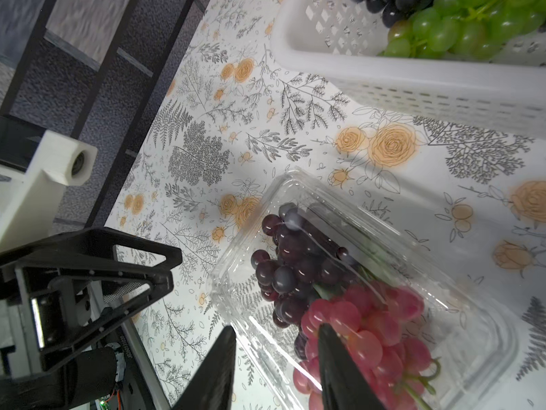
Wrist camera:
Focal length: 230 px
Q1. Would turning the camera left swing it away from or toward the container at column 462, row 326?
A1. Away from

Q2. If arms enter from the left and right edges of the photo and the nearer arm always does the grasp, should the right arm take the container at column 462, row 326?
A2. Yes

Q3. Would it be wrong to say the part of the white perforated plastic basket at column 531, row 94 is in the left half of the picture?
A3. Yes

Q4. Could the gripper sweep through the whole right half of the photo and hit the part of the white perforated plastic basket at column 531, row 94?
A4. Yes

